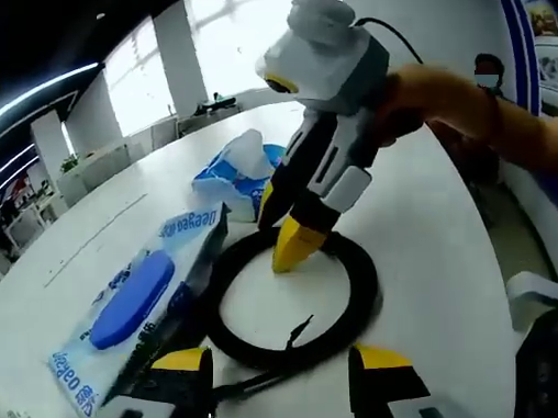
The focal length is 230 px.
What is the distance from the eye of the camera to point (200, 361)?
0.08m

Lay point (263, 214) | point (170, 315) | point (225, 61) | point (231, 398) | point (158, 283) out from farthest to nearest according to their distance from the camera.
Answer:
point (225, 61) → point (263, 214) → point (158, 283) → point (170, 315) → point (231, 398)

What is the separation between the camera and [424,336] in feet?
0.34

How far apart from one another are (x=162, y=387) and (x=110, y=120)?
4578mm

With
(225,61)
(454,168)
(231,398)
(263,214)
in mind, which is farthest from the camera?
(225,61)

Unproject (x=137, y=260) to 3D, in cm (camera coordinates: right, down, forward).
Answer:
(-15.2, 5.0, 21.2)

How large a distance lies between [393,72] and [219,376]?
0.795ft

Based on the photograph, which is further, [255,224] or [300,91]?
[255,224]

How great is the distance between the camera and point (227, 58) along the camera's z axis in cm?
206.6

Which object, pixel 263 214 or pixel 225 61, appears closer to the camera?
pixel 263 214

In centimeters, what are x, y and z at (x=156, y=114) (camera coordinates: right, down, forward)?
(-171.8, -138.7, 276.6)

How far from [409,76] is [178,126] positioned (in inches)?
104.57

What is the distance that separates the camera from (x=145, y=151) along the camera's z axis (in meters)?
2.39

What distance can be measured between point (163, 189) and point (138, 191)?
3.99 inches

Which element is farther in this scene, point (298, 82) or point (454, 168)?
point (454, 168)

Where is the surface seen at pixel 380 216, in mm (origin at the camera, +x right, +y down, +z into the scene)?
(102, 6, 218)

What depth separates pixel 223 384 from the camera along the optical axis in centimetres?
10.5

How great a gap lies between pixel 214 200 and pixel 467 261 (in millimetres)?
264

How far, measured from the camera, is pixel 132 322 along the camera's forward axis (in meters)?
0.13

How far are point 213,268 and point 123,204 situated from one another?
0.39m

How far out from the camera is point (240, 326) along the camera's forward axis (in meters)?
0.14

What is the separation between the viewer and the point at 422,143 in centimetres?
40.7

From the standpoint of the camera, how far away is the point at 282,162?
21.5 centimetres
